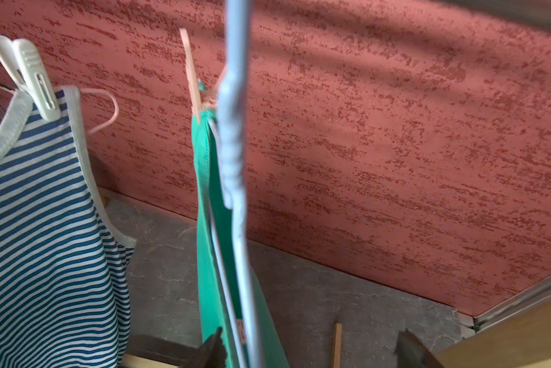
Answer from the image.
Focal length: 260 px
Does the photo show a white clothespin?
Yes

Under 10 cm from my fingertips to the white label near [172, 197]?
This image doesn't seem to have a white label in it.

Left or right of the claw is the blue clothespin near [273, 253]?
The camera can't see the blue clothespin from here.

